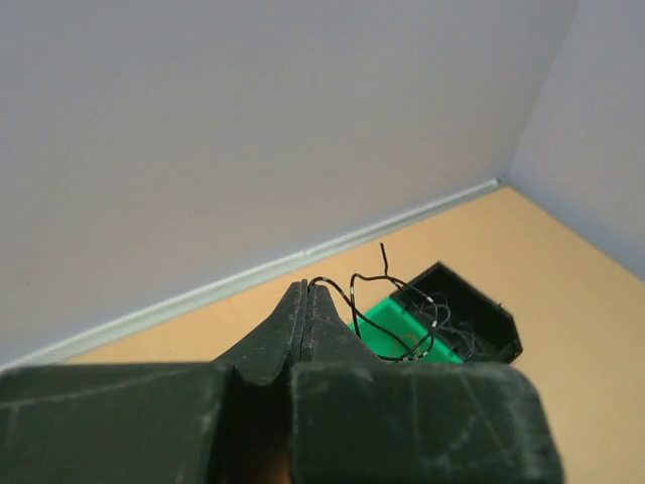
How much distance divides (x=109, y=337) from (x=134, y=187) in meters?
0.267

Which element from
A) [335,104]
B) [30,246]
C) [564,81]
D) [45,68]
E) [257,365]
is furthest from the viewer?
[564,81]

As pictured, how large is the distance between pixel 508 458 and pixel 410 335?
0.565 meters

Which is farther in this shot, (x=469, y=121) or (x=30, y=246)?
(x=469, y=121)

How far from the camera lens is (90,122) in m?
0.429

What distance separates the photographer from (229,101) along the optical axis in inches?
19.46

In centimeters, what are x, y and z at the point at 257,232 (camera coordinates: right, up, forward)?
(-11.5, 2.6, 67.1)

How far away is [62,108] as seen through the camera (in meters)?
0.407

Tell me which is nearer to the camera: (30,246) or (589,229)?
(30,246)

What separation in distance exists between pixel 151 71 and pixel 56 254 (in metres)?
0.271

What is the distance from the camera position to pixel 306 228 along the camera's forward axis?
729 mm

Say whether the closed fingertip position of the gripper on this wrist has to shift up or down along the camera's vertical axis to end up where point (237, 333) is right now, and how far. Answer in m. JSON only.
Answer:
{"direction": "down", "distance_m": 0.121}

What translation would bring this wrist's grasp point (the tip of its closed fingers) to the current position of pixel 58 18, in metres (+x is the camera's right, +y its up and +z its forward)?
(-0.240, 0.227, 0.211)

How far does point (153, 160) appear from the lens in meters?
0.495

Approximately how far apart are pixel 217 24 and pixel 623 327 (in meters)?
0.771

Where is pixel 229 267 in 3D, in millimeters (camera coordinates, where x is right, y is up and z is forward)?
(-169, -35, 694)

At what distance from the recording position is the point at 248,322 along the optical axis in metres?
0.647

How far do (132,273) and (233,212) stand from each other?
177 mm

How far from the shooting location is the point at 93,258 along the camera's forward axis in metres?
0.542

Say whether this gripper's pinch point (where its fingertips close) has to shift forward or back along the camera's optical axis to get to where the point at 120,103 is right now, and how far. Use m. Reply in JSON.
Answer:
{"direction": "forward", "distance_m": 0.282}

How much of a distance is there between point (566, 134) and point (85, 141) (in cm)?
85.9

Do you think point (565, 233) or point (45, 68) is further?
point (565, 233)

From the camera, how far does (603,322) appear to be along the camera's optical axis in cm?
67.1

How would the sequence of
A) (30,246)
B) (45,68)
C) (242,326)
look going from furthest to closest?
(242,326) > (30,246) > (45,68)

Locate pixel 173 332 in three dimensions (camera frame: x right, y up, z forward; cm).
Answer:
(-24.3, -13.5, 62.9)

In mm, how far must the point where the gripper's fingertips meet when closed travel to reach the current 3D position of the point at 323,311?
38

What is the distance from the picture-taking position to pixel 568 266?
0.761 meters
